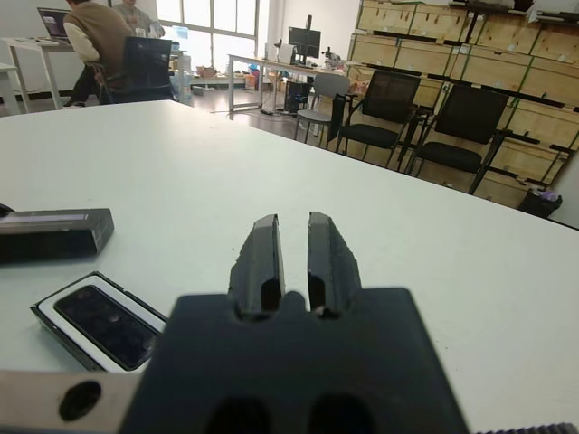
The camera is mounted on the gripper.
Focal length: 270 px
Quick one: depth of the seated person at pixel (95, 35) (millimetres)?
It's 1681 mm away.
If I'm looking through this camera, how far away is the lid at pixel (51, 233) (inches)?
9.1 in, roughly.
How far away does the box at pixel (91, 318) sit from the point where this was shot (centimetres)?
I'd estimate 18.4 cm.
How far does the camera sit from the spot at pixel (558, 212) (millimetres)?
Maybe 2048 mm.
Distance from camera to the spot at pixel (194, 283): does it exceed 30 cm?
no
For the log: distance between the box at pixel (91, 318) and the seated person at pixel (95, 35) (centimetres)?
Close to 231.8 cm.
